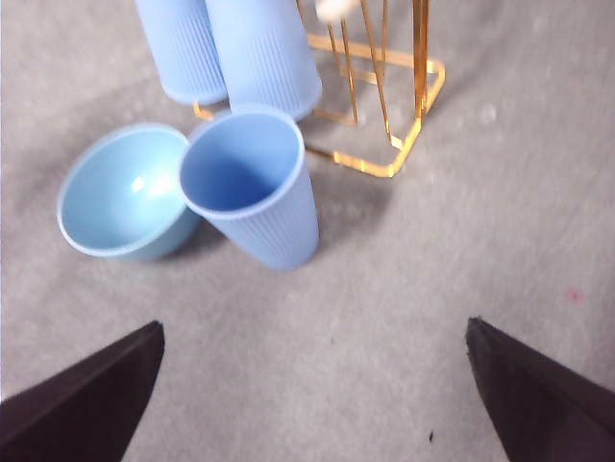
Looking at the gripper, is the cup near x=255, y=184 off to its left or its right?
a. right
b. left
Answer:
b
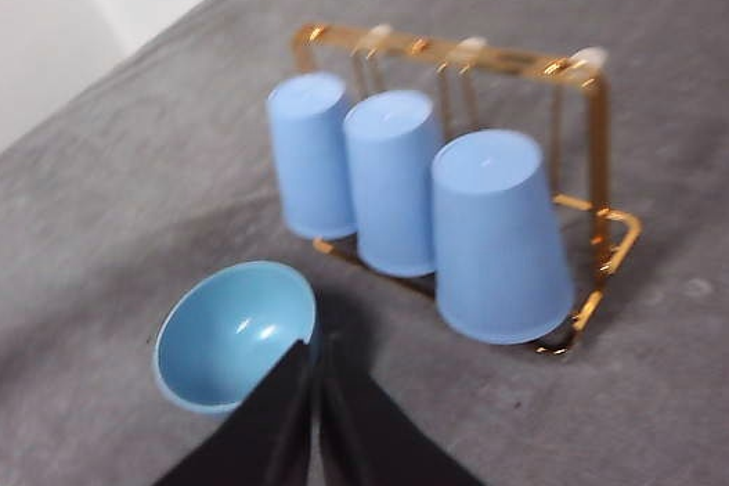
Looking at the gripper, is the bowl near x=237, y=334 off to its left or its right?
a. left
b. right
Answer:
a
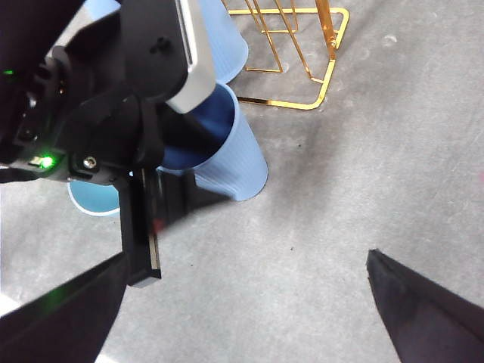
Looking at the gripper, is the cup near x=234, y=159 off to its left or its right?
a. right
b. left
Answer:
b
